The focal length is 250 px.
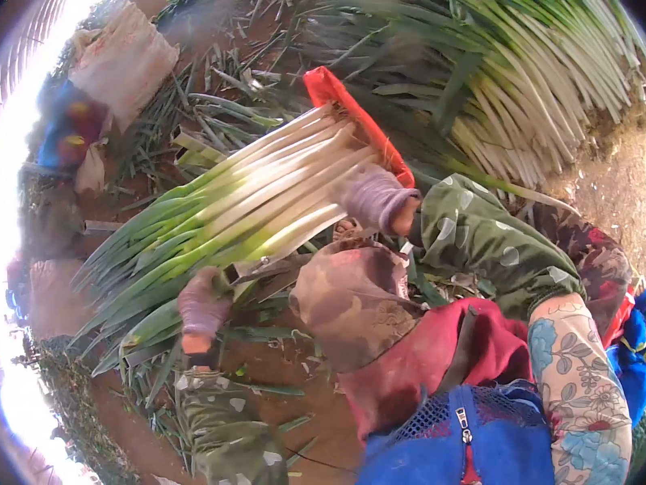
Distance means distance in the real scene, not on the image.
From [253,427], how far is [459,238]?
1.207ft

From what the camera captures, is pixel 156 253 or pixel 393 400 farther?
pixel 156 253

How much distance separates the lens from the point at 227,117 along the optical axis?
2.897 ft

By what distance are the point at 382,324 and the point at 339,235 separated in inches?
16.42

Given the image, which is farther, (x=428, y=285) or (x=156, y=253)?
(x=428, y=285)

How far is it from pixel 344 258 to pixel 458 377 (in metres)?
0.245

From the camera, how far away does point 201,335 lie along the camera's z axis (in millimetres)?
349

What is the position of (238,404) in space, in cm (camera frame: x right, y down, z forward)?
(-14.3, 26.5, 32.9)

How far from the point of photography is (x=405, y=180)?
355 millimetres

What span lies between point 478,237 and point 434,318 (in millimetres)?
136

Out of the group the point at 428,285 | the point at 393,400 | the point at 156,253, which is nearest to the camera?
the point at 393,400

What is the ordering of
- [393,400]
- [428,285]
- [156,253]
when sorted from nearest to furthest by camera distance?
[393,400] < [156,253] < [428,285]

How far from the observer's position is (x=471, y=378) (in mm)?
270

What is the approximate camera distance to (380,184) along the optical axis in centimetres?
34.9

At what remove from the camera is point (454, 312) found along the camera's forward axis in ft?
1.108

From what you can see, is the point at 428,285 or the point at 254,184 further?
the point at 428,285

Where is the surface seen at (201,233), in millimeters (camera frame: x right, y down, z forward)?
(-246, -19, 461)

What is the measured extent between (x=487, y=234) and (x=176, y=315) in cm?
52.0

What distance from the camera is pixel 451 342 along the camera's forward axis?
1.010ft

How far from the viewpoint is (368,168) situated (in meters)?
0.386

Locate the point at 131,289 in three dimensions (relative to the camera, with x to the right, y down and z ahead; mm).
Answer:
(-460, 109, 455)

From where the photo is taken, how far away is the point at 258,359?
2.569 ft

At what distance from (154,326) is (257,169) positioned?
39.0 cm
